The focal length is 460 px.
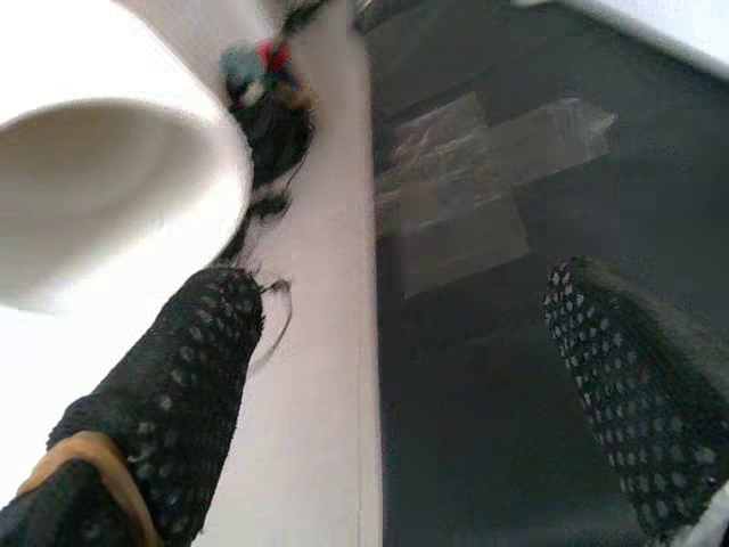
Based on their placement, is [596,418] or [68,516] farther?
[596,418]

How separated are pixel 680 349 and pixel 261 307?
7.0 centimetres

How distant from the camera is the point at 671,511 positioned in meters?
0.061

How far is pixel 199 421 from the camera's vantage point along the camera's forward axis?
66mm

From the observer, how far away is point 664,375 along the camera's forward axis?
0.062 meters

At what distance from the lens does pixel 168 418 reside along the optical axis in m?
0.060

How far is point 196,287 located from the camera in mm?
79

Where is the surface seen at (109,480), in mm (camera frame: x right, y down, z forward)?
(-30, 25, 55)

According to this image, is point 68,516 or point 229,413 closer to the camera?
point 68,516

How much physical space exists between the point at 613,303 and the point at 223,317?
64mm

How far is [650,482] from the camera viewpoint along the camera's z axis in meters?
0.065

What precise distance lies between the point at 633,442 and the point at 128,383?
0.236 feet

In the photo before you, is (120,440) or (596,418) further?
(596,418)

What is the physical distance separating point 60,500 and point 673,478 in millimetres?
75

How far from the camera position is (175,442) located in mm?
61

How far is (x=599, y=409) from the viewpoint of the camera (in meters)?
0.077

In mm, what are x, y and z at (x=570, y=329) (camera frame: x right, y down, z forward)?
(39, 11, 88)

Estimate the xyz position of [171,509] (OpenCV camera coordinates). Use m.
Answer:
(-0.025, 0.032, 0.061)

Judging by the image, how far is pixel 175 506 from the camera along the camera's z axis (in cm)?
6.2

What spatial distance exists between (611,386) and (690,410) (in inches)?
0.64
